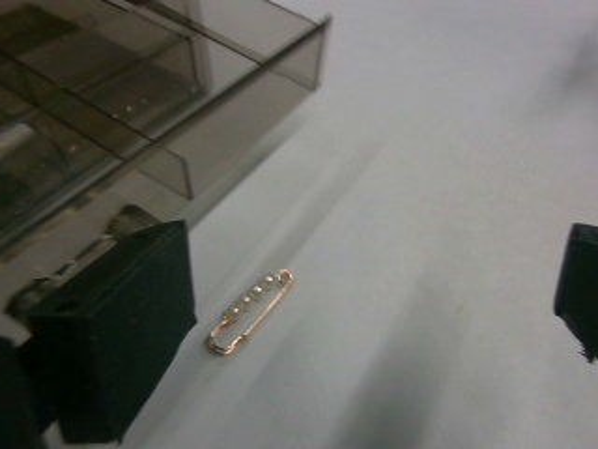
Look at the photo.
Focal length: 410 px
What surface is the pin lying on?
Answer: It is lying on a smooth, pale white or grey surface.
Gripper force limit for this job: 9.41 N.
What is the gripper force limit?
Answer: The gripper force limit is 9.41 N.
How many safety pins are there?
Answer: There is one safety pin.
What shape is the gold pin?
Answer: Long and narrow with rounded ends
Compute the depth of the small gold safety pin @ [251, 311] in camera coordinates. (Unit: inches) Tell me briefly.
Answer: I'd say 6 inches.
